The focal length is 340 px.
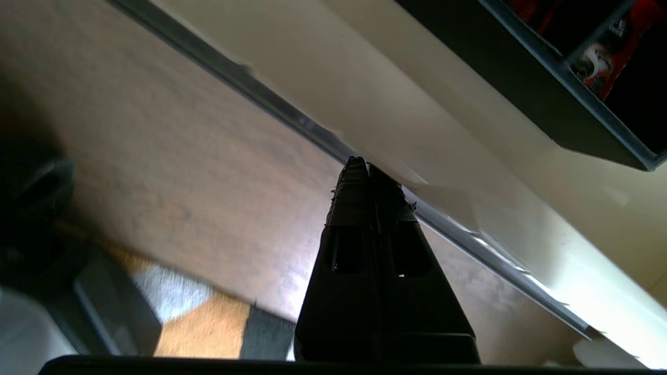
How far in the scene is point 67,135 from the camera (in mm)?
415

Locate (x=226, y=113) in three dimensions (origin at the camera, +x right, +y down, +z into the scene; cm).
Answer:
(-14.7, -10.3, 44.8)

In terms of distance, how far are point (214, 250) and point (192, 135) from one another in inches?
7.03

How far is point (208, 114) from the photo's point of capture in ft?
1.456

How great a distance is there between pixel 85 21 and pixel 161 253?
0.314m

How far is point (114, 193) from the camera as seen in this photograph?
0.452 metres

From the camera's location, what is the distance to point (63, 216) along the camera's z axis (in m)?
0.447

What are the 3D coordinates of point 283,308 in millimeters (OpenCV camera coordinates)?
(-87, 203, 563)

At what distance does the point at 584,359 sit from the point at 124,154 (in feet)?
3.018

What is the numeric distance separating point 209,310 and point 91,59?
382mm

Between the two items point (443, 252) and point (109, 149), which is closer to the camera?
point (109, 149)

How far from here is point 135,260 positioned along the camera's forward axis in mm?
478

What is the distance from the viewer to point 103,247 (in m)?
0.468

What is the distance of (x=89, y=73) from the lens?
398 millimetres

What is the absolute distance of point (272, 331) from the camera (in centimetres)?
55.5

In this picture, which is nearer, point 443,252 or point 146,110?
point 146,110

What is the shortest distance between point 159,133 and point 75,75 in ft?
0.365

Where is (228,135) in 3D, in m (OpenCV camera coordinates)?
(-0.147, -0.075, 0.458)

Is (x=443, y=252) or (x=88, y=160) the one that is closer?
(x=88, y=160)

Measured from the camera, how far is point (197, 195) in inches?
18.81

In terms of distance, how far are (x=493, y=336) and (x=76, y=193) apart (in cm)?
78.6
